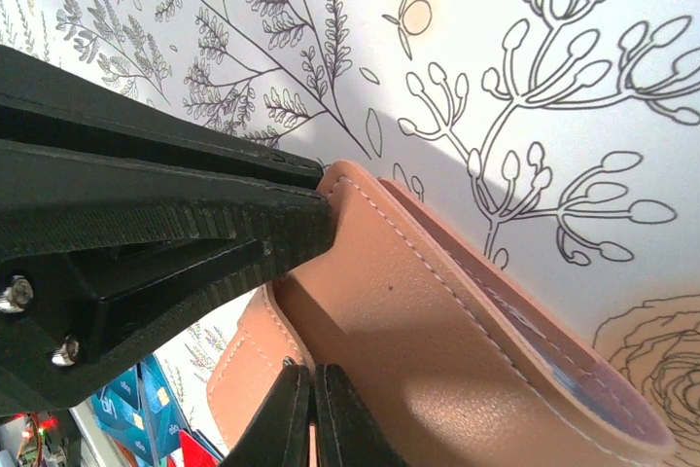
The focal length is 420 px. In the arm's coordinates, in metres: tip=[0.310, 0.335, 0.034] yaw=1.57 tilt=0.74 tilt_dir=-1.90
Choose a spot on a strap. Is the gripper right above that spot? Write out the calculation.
Strap: pixel (487, 388)
Spot straight below the gripper: (378, 347)
Gap right in the image: about 0.036 m
Gap up in the image: about 0.012 m, ignoring height (the point only appears below the landing spot because of the viewpoint)
Image right, in the arm's axes = (cos(yaw), sin(yaw)) = (cos(1.57), sin(1.57)) = (0.001, 1.000)
Image up, in the arm's axes = (-sin(yaw), cos(yaw)) = (-1.000, 0.001)
Move = gap right * image right + gap up * image up = 0.036 * (0.001, 1.000) + 0.012 * (-1.000, 0.001) = (-0.012, 0.036) m
Target = tip + move = (0.310, 0.335) + (-0.012, 0.036) = (0.298, 0.371) m
Distance to move = sqrt((-0.012)^2 + 0.036^2) = 0.038 m
Lined up (within 0.02 m)? 0.038 >= 0.02, so no
